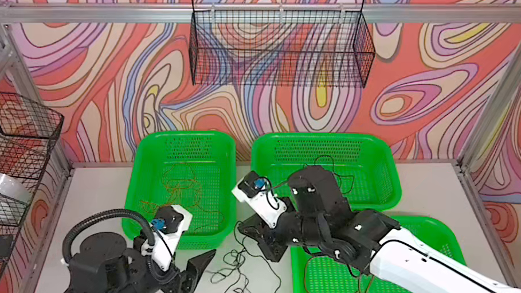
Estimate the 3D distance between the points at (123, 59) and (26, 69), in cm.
23.5
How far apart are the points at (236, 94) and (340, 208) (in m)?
0.609
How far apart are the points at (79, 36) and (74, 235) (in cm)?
68.8
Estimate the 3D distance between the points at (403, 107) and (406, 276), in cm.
75.0
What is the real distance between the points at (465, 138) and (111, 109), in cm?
102.1
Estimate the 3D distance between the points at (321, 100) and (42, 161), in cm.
71.1
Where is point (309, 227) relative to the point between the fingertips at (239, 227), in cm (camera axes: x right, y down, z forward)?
11.0, -0.8, -13.4
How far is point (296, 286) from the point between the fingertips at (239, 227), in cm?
19.8
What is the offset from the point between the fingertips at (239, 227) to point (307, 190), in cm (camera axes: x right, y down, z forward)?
10.1, -6.3, -17.5
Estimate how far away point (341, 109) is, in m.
1.163
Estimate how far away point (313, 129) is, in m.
1.214
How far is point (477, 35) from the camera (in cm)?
100.4
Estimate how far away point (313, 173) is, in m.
0.612
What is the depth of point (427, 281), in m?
0.515
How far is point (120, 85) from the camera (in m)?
1.082
